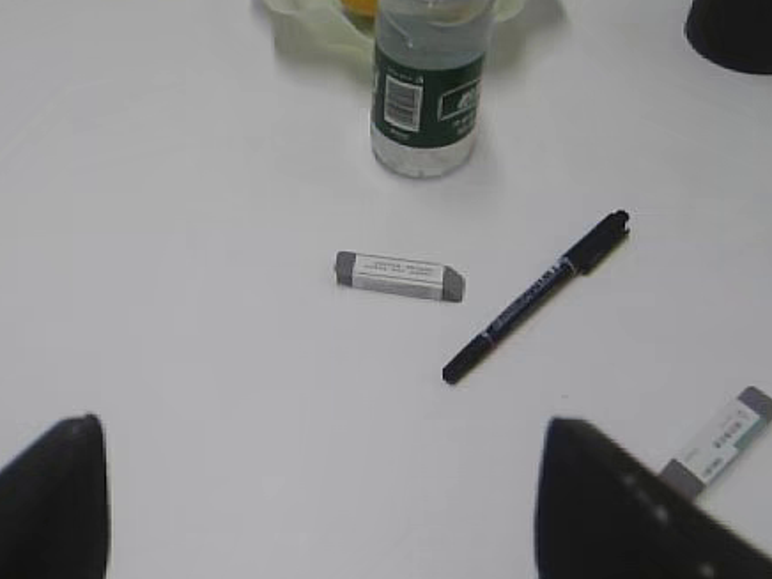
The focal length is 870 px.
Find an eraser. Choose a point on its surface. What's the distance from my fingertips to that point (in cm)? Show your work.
Where the fingertips would meet: at (319, 504), depth ≈ 12.0 cm
Eraser: at (418, 278), depth ≈ 43.4 cm
Ahead = object depth − fingertip depth = 43.4 − 12.0 = 31.4 cm
Right of the fingertips ≈ 5.7 cm
Down from the fingertips ≈ -1.9 cm
Straight-line distance = √(ahead² + right² + down²) = √(31.4² + 5.7² + (-1.9)²) = 32.0 cm
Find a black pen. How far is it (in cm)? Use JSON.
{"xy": [588, 252], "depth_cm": 44.2}
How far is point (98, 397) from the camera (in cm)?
40.8
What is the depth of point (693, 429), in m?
0.385
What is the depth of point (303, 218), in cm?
47.7
